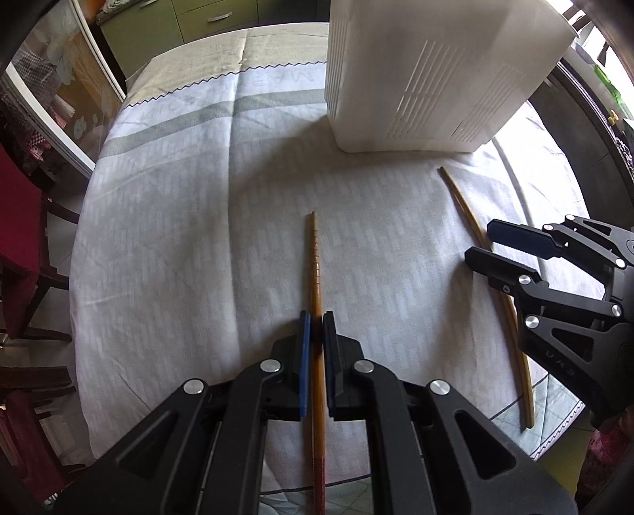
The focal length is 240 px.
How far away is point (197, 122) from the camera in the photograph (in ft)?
0.537

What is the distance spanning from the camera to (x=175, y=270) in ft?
0.437

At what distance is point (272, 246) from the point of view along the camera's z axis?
0.459ft

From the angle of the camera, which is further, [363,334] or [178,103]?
[178,103]

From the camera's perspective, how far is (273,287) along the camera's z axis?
134 mm

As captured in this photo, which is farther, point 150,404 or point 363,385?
point 150,404

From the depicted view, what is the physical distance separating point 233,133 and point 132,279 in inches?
5.05

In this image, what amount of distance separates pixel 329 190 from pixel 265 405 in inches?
4.97

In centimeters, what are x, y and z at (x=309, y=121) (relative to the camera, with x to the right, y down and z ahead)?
(-0.4, -10.6, 16.6)

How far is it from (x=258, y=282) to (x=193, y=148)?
0.118 m

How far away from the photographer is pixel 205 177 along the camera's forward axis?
0.150 meters

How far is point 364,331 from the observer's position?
0.130m

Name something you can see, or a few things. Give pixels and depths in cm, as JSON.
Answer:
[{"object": "tablecloth", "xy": [178, 238], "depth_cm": 13.8}, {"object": "red-ended chopstick", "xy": [316, 277], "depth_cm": 13.4}]

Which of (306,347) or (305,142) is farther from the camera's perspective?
(305,142)

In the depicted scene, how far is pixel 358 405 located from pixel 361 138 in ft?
0.482

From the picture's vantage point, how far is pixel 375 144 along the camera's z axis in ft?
0.494

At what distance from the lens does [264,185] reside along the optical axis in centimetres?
15.0

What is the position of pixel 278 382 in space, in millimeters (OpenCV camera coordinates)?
(-12, 42, 75)
